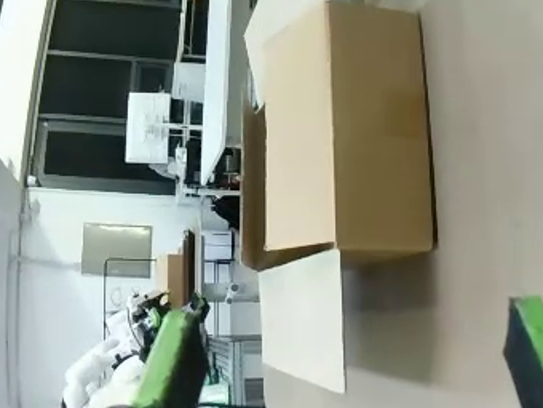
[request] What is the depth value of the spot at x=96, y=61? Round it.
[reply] 576 centimetres
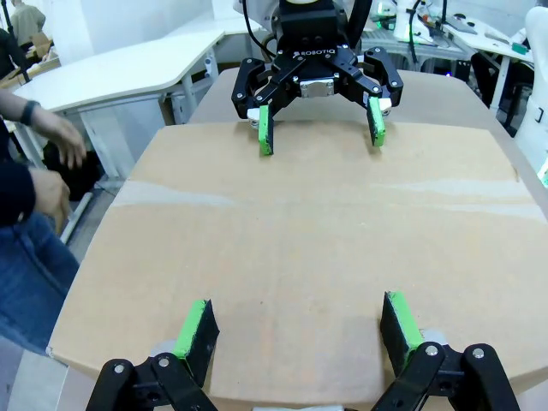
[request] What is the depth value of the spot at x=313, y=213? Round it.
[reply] 20 centimetres
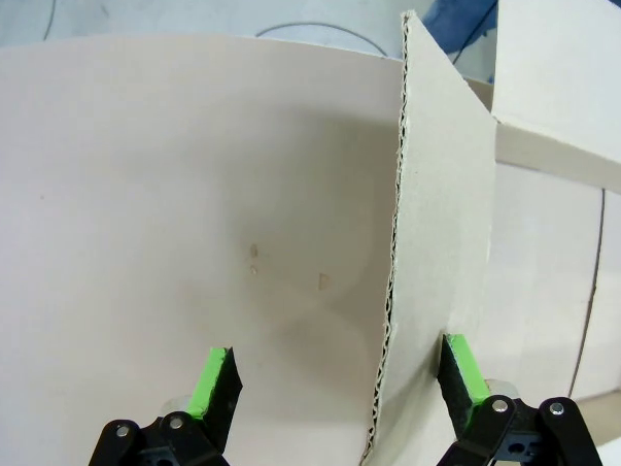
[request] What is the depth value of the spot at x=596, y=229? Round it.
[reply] 32 centimetres
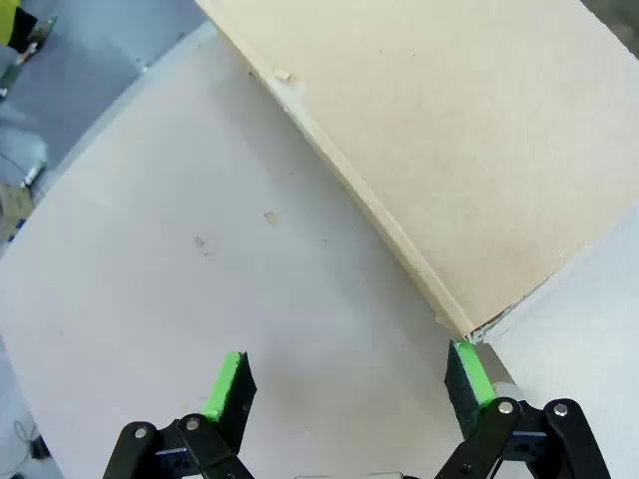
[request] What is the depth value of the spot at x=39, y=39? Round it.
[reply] 152 centimetres
